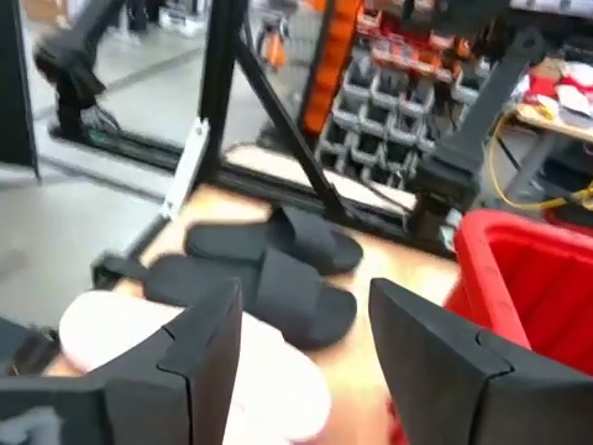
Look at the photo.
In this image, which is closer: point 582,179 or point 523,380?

Point 523,380.

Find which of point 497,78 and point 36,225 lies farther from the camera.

Point 36,225.

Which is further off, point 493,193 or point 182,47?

Point 182,47.

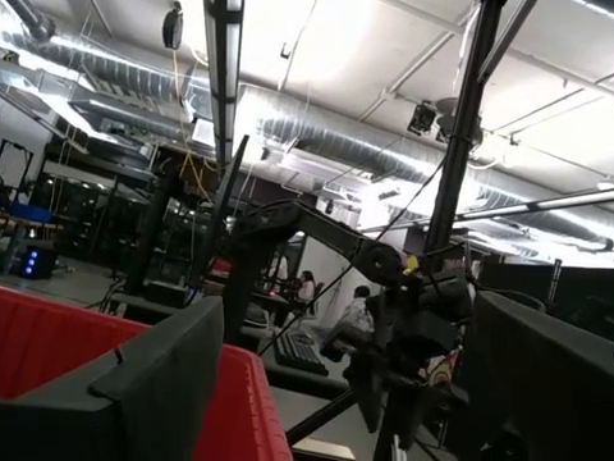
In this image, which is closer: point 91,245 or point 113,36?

Point 113,36.

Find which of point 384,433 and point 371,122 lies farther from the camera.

Point 371,122.

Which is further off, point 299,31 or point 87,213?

Point 87,213.

